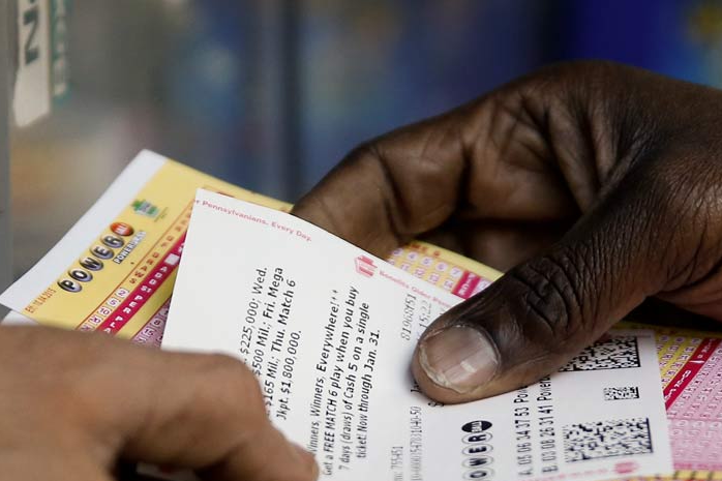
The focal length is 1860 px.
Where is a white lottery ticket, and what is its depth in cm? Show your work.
Pixel: (368, 384)
Opposite edges: (179, 279), (670, 473)
Apparent span = sqrt((670 - 179)^2 + (473 - 279)^2) = 528 px
Physical span: about 10.3 cm
Distance from the camera = focal length * physical span / apparent span = 1860 * 10.3 / 528 = 36.3 cm
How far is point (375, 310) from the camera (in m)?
0.381
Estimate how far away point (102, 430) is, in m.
0.298
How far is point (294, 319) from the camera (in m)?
0.365
